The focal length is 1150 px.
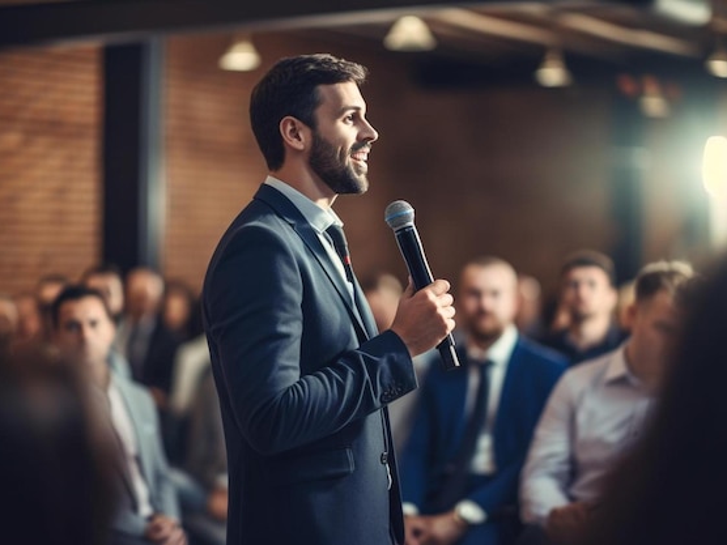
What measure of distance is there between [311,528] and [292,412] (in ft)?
0.69

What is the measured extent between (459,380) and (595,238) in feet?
33.0

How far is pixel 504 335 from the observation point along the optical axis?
3912 millimetres

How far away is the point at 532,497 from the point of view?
3.25 m

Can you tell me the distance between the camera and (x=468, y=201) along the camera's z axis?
45.2 feet

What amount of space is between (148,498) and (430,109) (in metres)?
10.4

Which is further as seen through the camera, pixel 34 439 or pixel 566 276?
pixel 566 276

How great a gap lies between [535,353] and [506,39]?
8.16m

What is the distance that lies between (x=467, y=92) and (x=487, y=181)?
42.8 inches

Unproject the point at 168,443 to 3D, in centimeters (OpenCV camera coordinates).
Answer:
(-95, 84, 564)

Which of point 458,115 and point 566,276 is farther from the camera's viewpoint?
point 458,115

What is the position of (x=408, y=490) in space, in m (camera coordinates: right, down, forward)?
(0.14, 0.68, 3.62)

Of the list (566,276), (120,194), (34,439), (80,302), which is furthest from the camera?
(120,194)

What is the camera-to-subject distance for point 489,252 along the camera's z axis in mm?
13897

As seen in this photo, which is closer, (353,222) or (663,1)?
(663,1)

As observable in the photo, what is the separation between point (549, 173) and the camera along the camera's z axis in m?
13.8

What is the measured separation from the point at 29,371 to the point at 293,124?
1115 mm

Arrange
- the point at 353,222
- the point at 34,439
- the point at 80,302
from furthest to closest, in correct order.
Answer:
the point at 353,222
the point at 80,302
the point at 34,439

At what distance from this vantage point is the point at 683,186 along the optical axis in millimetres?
13386

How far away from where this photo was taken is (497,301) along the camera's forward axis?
416 centimetres

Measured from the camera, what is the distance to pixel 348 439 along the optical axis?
1.79 m

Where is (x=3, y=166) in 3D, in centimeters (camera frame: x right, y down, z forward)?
(-265, -78, 851)

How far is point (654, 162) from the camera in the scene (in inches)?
526
